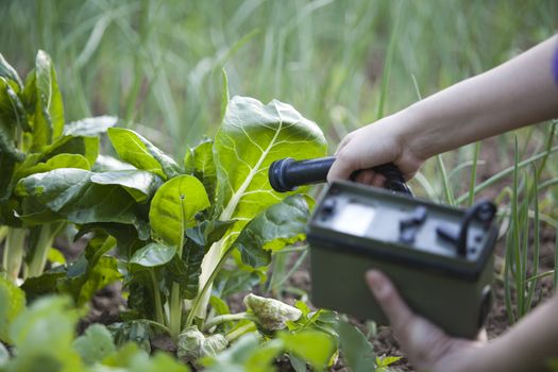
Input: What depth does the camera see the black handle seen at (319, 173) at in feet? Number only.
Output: 4.1
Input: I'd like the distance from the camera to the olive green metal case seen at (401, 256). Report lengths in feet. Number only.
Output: 3.5
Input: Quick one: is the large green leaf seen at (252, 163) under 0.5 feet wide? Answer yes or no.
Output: Yes
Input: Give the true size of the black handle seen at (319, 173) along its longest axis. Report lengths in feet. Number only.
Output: 0.5
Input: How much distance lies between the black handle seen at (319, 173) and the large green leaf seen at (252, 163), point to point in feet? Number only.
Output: 0.4
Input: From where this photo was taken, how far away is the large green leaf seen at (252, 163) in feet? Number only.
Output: 4.4
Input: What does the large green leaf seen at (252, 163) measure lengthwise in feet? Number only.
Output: 0.9
